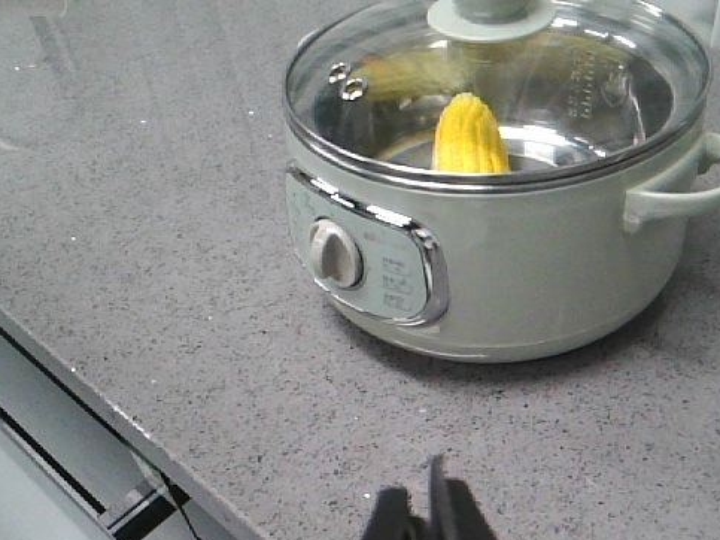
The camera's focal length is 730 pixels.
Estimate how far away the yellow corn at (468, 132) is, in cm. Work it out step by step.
True size ≈ 4.0 cm
Edges: (436, 132), (498, 132)
Size in pixels = 498 − 436 = 62 px
Distance from the camera = focal length × true size ÷ size in pixels = 730 × 4.0 ÷ 62 = 47.1 cm
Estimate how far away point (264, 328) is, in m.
0.48
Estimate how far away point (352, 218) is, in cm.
37.3
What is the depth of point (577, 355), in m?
0.44
